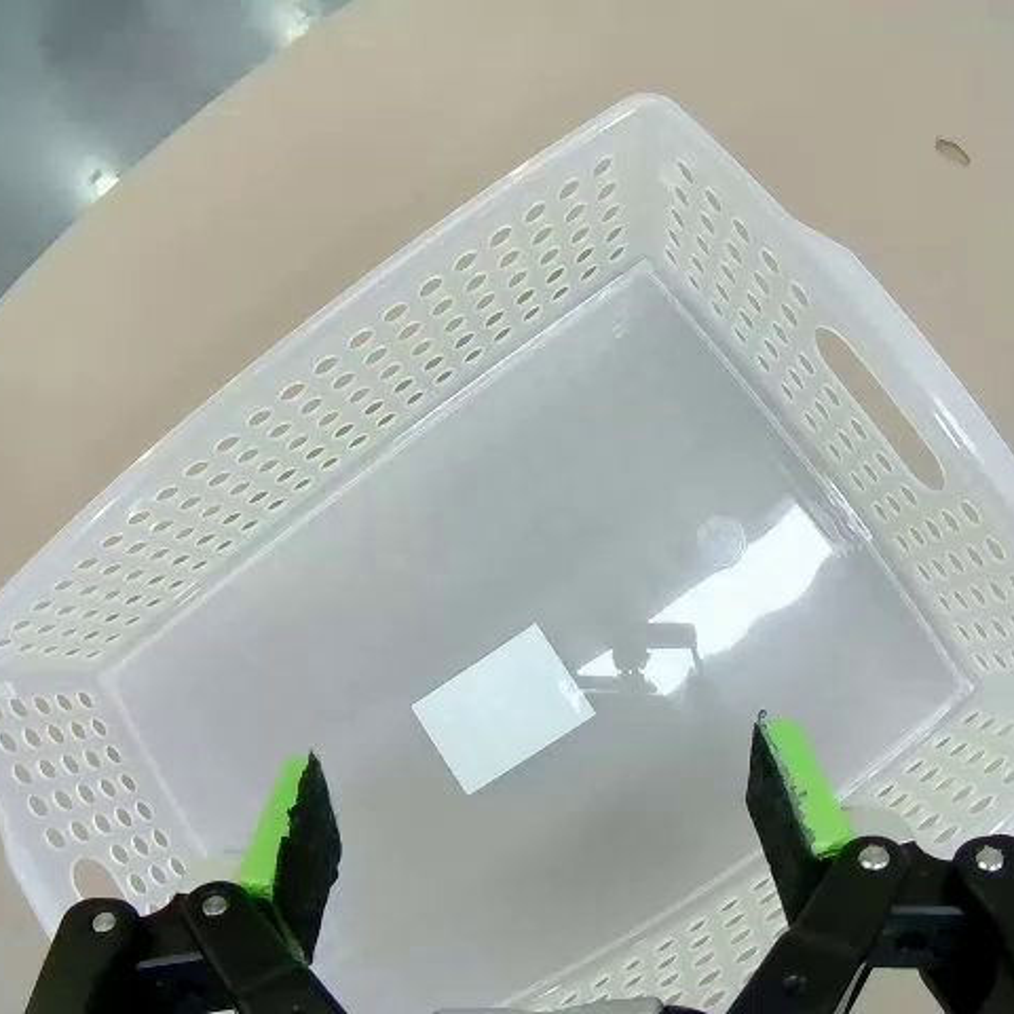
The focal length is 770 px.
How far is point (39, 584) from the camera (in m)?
0.195
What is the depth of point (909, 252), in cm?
24.0
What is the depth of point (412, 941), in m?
0.235
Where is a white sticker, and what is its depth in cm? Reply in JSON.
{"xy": [518, 698], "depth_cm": 24.1}
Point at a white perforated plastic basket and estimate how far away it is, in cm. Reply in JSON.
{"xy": [569, 427], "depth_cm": 25.1}
